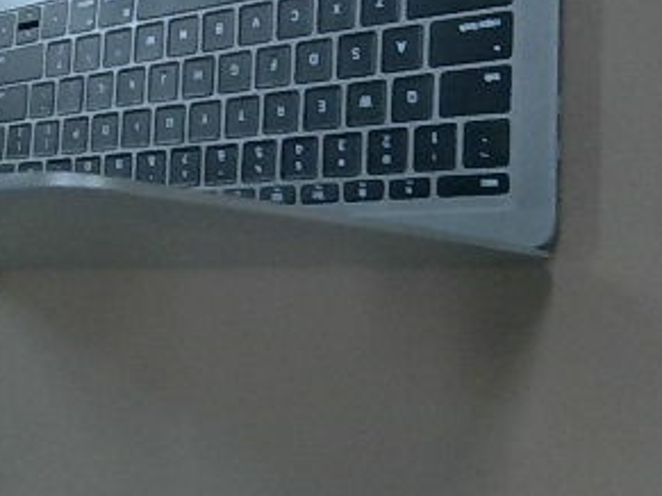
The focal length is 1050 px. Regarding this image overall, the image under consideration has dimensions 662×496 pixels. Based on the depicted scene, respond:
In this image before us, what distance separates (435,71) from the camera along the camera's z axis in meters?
0.37

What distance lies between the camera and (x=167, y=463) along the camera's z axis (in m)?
0.43

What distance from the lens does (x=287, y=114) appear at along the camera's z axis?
1.311 ft

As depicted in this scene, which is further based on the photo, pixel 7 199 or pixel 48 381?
pixel 48 381

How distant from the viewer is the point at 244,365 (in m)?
0.41

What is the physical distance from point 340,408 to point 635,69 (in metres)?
0.16

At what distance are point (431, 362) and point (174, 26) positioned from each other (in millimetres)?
180

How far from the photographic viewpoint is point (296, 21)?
1.317 feet

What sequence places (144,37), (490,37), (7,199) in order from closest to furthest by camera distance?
(7,199)
(490,37)
(144,37)

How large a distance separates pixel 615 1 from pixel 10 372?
31.1cm

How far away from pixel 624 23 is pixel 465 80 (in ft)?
0.18

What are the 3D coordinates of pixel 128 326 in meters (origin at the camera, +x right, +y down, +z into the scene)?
(-0.087, 0.034, 0.447)

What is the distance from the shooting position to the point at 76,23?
0.47 m

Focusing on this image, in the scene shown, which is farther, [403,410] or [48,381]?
[48,381]

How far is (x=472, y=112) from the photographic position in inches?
14.07

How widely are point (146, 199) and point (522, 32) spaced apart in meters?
0.20

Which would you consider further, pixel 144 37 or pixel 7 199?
pixel 144 37

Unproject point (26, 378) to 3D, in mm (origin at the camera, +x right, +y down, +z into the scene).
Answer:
(-140, 60, 478)

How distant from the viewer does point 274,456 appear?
39.9 centimetres

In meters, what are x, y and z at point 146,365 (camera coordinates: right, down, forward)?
(-0.077, 0.049, 0.439)

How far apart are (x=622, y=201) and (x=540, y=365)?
5.9cm

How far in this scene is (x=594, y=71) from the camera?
0.34 m

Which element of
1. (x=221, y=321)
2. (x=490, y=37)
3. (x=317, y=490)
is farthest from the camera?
(x=221, y=321)
